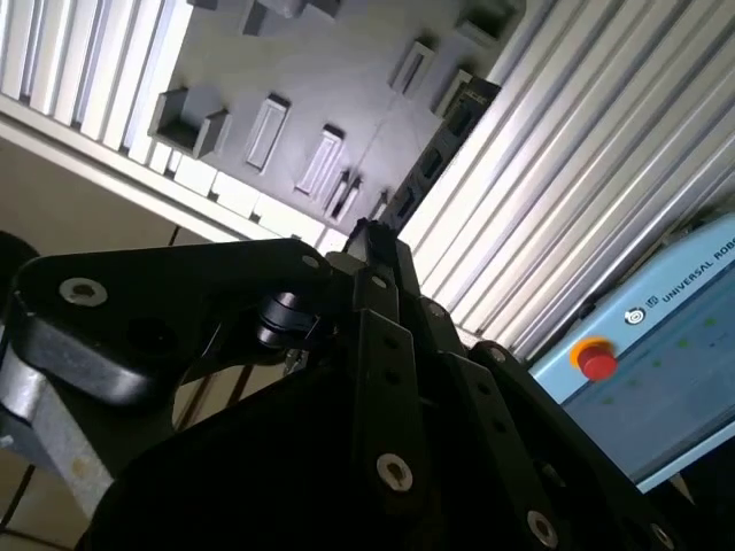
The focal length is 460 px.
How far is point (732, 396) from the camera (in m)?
0.429
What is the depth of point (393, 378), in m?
0.083
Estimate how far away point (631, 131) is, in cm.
35.1
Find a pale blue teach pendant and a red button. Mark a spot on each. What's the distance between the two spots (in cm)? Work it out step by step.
Pale blue teach pendant: at (666, 367), depth: about 41.2 cm
Red button: at (596, 362), depth: about 38.0 cm
Gap across the image: about 8.2 cm
Depth gap = 41.2 - 38.0 = 3.2 cm
Straight-line distance = sqrt(gap across the image^2 + depth gap^2) = sqrt(8.2^2 + 3.2^2) = 8.8 cm
